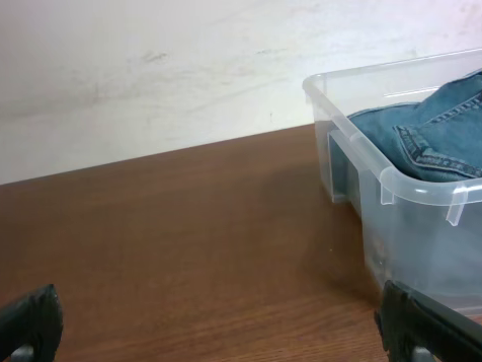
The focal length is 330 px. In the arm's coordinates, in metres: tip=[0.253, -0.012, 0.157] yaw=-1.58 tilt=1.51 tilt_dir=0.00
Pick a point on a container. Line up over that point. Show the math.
Container: pixel (455, 233)
Going straight down, the gripper lands: below the image
Gap right in the image ≈ 0.139 m
Gap up in the image ≈ 0.098 m
Image right, in the arm's axes = (cos(yaw), sin(yaw)) = (cos(-1.58), sin(-1.58)) = (-0.009, -1.000)
Image up, in the arm's axes = (-sin(yaw), cos(yaw)) = (1.000, -0.009)
Move = gap right × image right + gap up × image up = 0.139 × (-0.009, -1.000) + 0.098 × (1.000, -0.009) = (0.097, -0.140) m
New position = tip + move = (0.253, -0.012) + (0.097, -0.140) = (0.350, -0.152) m
Distance to move = √(0.097² + (-0.140)²) = 0.170 m
Lined up already (within 0.02 m)? 0.170 ≥ 0.02, so no
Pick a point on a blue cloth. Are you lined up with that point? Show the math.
Blue cloth: pixel (468, 135)
Going straight down, the gripper lands: below the image
Gap right in the image ≈ 0.213 m
Gap up in the image ≈ 0.207 m
Image right, in the arm's axes = (cos(yaw), sin(yaw)) = (cos(-1.58), sin(-1.58)) = (-0.009, -1.000)
Image up, in the arm's axes = (-sin(yaw), cos(yaw)) = (1.000, -0.009)
Move = gap right × image right + gap up × image up = 0.213 × (-0.009, -1.000) + 0.207 × (1.000, -0.009) = (0.205, -0.215) m
New position = tip + move = (0.253, -0.012) + (0.205, -0.215) = (0.458, -0.227) m
Distance to move = √(0.205² + (-0.215)²) = 0.297 m
Lined up (within 0.02 m)? 0.297 ≥ 0.02, so no
